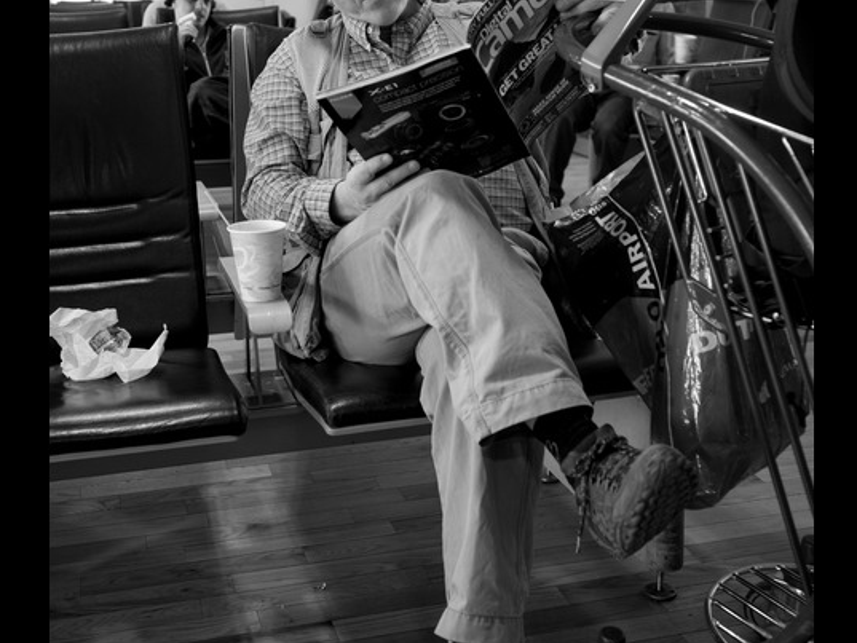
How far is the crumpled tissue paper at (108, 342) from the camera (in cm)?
189.8
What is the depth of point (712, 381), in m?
1.441
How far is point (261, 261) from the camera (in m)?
1.802
